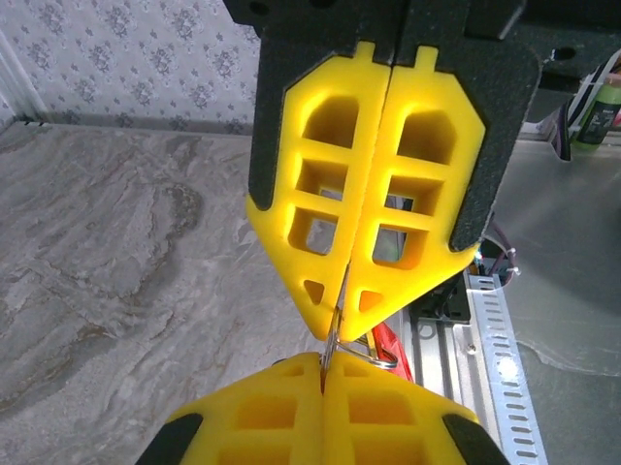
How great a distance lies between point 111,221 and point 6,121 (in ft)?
1.386

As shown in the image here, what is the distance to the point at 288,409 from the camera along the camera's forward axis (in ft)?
0.233

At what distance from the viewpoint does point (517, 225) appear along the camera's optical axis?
550 millimetres

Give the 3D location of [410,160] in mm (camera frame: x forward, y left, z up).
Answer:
(75, -19, 14)

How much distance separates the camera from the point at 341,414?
0.064 metres

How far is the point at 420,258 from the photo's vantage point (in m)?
0.081

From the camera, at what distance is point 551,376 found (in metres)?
0.404

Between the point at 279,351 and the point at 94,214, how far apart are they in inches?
13.95

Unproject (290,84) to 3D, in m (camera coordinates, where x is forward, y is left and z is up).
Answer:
(0.075, 0.005, 0.030)

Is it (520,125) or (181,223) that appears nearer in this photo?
(520,125)

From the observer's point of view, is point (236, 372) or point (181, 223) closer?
point (236, 372)

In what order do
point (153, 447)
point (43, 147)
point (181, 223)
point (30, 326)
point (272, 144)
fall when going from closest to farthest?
1. point (153, 447)
2. point (272, 144)
3. point (30, 326)
4. point (181, 223)
5. point (43, 147)

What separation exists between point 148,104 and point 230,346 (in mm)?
555

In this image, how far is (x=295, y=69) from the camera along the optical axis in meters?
0.074

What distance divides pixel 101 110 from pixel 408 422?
887 millimetres

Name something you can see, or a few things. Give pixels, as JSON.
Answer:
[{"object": "keyring", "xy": [334, 339]}]

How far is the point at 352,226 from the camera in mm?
81

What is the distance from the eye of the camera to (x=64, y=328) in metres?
0.435
